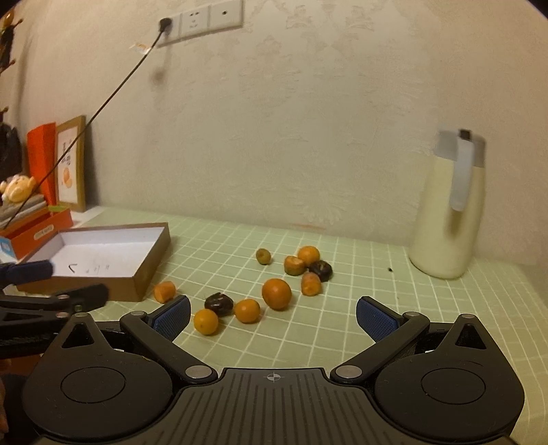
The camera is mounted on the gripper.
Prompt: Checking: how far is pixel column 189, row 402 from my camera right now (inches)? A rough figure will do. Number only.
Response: 2

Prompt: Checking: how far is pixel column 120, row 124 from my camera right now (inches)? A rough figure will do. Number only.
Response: 25

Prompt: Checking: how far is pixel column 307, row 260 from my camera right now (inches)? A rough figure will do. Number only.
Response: 17

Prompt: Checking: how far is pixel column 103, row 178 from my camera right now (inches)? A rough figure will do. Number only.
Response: 29

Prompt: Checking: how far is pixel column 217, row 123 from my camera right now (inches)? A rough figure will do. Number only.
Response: 22

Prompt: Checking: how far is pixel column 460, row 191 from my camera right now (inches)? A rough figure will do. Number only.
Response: 12

